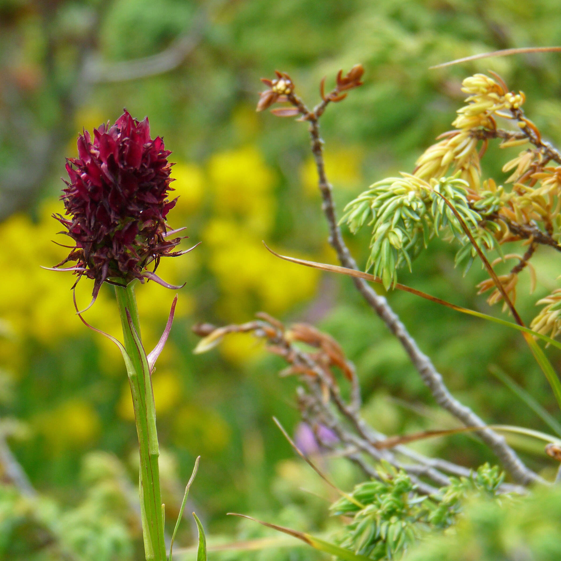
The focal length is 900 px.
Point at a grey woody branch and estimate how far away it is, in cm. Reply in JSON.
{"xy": [396, 321], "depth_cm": 16.7}
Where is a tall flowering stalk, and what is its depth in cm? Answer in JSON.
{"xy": [124, 261], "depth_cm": 13.0}
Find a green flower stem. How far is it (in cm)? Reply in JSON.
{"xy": [150, 494], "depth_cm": 13.4}
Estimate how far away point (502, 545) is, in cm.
9.9
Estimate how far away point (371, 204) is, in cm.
15.0
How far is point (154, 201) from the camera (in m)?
0.132
